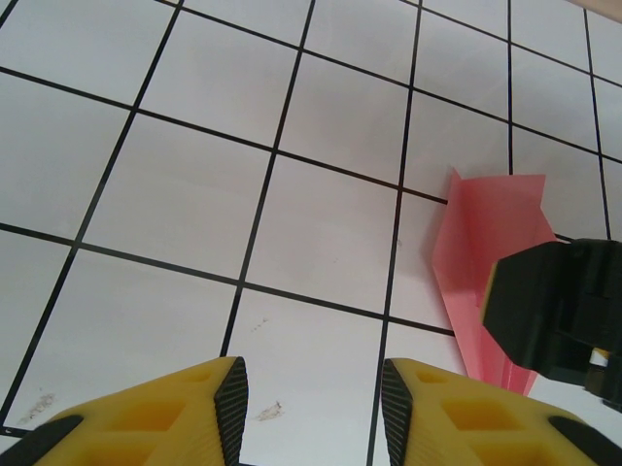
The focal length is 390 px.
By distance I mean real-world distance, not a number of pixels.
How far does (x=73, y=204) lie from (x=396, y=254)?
21.3 cm

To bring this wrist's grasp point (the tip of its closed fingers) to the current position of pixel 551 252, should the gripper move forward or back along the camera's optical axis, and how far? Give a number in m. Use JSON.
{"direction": "forward", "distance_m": 0.078}

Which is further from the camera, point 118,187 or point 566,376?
point 118,187

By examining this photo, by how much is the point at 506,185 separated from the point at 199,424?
302 mm

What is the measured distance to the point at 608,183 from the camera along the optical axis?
0.355 metres

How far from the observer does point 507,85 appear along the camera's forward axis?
36.2cm

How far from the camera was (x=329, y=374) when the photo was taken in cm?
23.9

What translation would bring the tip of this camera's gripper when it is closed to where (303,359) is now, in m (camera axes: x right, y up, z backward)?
(-0.005, -0.043, -0.144)

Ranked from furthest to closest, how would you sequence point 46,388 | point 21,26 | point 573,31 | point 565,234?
point 573,31, point 565,234, point 21,26, point 46,388

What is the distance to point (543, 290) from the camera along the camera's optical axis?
171 millimetres

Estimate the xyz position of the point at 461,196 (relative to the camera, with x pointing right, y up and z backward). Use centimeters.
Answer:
(12.1, 3.1, -30.5)

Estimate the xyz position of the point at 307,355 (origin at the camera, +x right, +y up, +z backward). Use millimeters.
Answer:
(-1, -75, -239)

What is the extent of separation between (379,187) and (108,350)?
20.9cm

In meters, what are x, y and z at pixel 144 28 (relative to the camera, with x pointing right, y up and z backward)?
(-0.123, 0.154, -0.284)

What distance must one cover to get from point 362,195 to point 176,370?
0.171 m

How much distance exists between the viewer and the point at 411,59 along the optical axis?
341 millimetres

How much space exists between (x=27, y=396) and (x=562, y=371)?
258 millimetres

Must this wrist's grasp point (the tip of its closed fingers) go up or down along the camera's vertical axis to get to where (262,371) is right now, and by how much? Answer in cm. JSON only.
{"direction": "down", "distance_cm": 4.7}

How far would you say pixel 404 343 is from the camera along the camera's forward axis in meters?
0.257

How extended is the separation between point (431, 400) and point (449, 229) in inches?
9.58

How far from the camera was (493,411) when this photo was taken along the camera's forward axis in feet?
0.225

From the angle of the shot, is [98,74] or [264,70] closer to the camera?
[98,74]

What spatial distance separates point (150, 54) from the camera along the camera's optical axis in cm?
27.8

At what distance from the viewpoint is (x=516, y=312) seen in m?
0.183

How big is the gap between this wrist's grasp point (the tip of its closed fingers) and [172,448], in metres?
0.044

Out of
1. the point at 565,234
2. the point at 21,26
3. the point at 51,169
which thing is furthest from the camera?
the point at 565,234

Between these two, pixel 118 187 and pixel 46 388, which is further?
pixel 118 187
